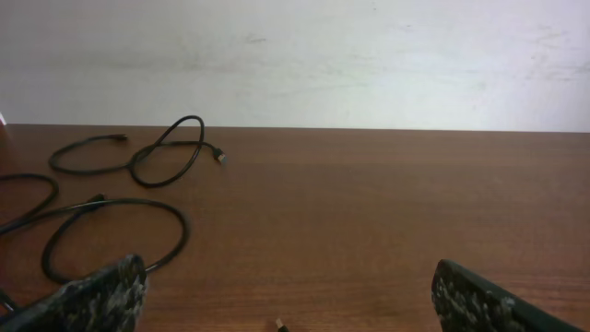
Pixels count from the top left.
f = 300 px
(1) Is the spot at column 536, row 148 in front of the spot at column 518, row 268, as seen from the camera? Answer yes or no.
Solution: No
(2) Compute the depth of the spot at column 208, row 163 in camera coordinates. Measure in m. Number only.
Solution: 0.496
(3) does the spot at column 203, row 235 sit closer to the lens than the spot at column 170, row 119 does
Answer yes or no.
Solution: Yes
